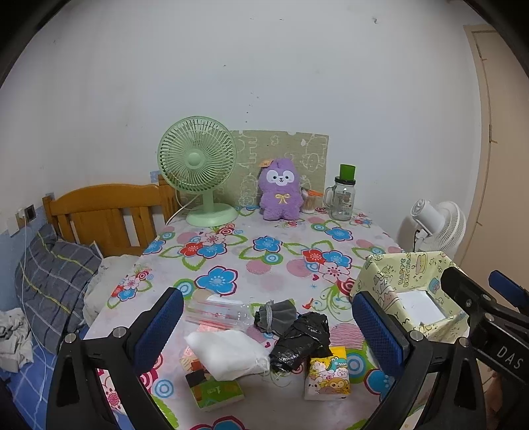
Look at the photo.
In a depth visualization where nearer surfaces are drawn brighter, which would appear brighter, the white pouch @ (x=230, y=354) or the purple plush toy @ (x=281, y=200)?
the white pouch
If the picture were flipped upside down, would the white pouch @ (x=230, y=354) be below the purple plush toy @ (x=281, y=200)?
no
